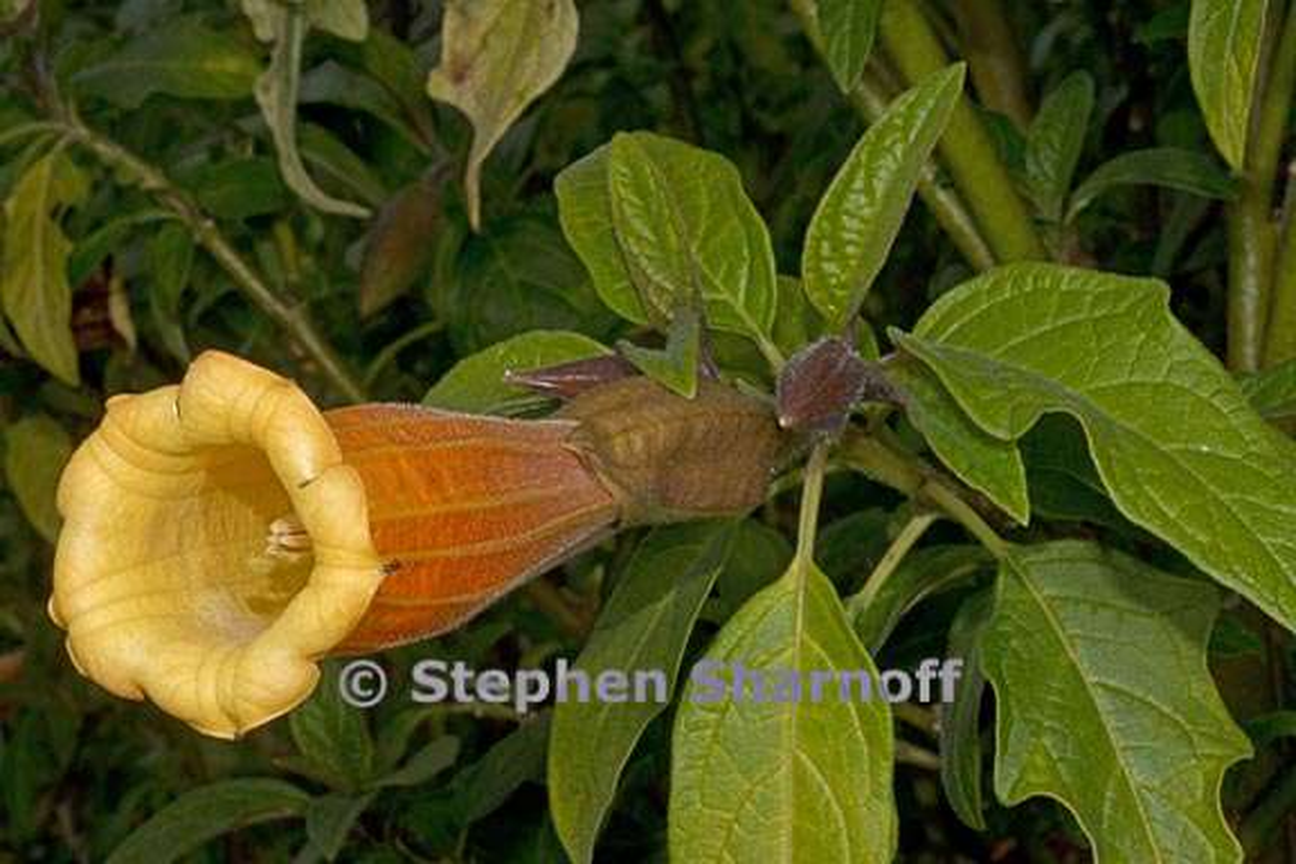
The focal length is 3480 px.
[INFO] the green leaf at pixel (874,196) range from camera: 756 mm
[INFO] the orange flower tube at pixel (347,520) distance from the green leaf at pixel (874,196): 158 mm
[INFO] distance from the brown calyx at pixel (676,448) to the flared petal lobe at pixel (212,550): 99 mm
